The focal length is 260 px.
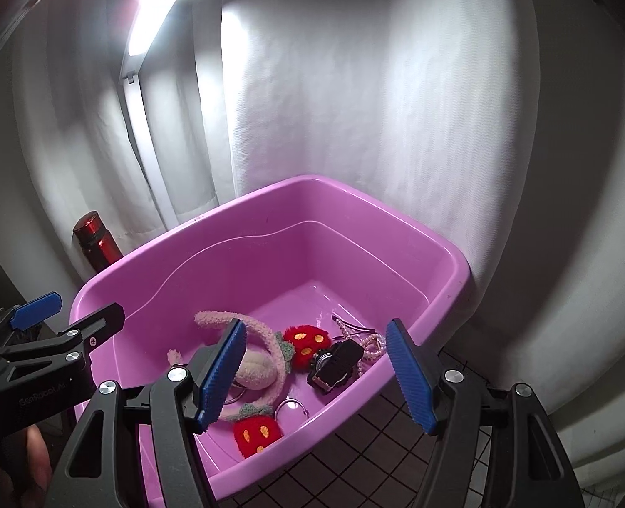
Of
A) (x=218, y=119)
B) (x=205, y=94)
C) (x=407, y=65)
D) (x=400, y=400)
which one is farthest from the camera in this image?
(x=218, y=119)

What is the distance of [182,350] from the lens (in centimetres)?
31.5

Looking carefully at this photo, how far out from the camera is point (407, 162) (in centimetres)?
24.0

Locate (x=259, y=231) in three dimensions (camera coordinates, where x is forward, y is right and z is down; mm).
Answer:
(326, -69, -30)

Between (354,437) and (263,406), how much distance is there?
0.118m

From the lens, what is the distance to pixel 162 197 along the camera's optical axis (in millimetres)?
432

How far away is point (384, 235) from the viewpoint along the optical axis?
0.275 m

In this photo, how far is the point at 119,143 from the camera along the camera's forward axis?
33.0cm

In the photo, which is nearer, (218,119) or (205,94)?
(205,94)

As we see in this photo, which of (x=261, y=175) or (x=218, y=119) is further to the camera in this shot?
(x=218, y=119)

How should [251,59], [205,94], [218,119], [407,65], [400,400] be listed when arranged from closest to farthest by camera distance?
[407,65]
[251,59]
[400,400]
[205,94]
[218,119]

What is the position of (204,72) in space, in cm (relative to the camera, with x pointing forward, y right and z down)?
(31.1, -17.5, -29.8)

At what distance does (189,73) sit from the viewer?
356 mm

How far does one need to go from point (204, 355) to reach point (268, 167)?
0.872 ft

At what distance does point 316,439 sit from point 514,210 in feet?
0.669

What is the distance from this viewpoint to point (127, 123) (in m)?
0.323

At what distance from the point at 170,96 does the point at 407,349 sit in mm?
512

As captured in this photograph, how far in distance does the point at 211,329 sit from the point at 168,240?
0.156 m

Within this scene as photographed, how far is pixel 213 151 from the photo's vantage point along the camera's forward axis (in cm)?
42.6

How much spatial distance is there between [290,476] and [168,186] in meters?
0.529

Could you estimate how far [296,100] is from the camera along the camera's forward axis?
260 millimetres

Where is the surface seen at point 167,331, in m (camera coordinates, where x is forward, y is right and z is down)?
(0.289, -0.194, 0.101)
